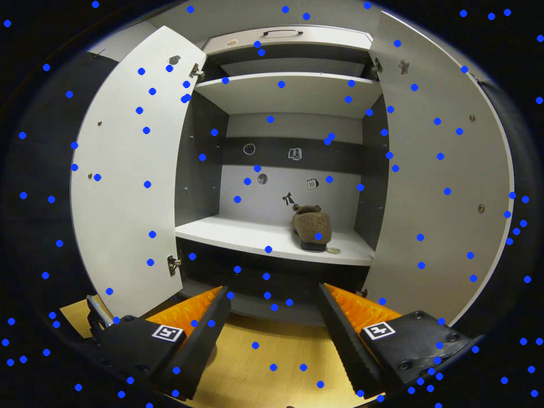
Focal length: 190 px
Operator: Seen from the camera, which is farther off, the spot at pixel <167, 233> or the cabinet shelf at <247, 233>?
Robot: cabinet shelf at <247, 233>
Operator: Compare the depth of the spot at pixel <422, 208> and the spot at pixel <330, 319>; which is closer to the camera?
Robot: spot at pixel <330, 319>
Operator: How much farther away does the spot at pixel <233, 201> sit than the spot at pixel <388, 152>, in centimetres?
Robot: 33.1
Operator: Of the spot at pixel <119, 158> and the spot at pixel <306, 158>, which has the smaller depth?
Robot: spot at pixel <119, 158>
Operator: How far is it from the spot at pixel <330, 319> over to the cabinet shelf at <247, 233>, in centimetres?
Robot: 38.2
